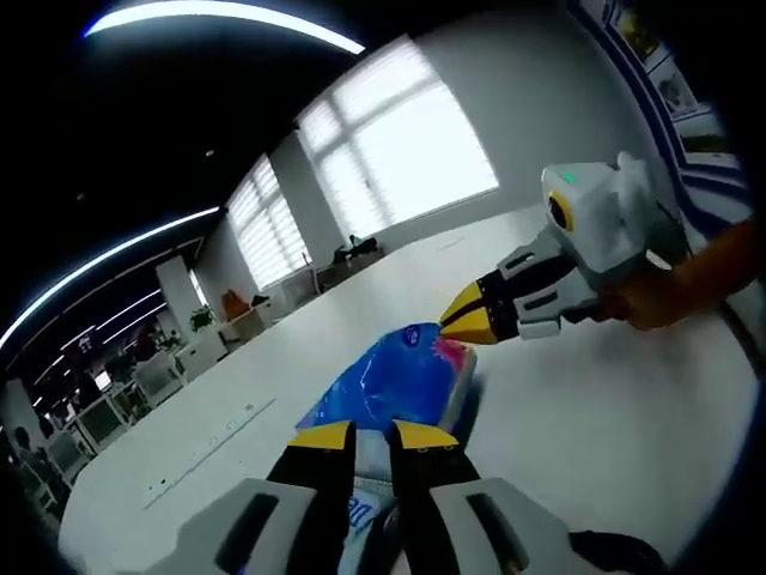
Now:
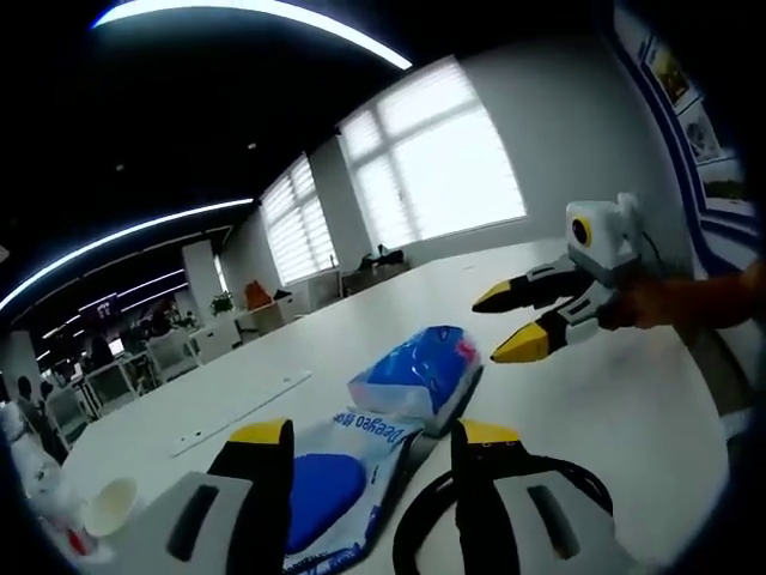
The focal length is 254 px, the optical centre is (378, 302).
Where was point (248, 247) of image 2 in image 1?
[220, 256]
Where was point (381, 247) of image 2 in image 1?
[352, 237]
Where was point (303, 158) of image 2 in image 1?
[264, 159]
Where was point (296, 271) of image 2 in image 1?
[271, 274]
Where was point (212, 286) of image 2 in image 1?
[190, 302]
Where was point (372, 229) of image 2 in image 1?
[342, 220]
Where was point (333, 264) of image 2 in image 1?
[306, 261]
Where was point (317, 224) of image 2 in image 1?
[286, 223]
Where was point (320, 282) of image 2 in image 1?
[295, 281]
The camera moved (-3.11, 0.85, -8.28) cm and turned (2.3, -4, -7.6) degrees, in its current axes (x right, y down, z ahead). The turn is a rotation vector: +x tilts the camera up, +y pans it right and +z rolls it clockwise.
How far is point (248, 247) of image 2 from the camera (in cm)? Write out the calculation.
Match in image 1: (220, 256)
Lens distortion: too large to triangulate
Depth ≈ 466.1 cm
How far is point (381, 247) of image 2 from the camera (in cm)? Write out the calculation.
Match in image 1: (352, 237)
Lens distortion: small
Without the rotation = (352, 237) rotated by (-2.3, 4, 7.6) degrees = (378, 246)
Parallax in x = 378 - 381 = -3 px, too small to triangulate
Depth ≈ 256.1 cm
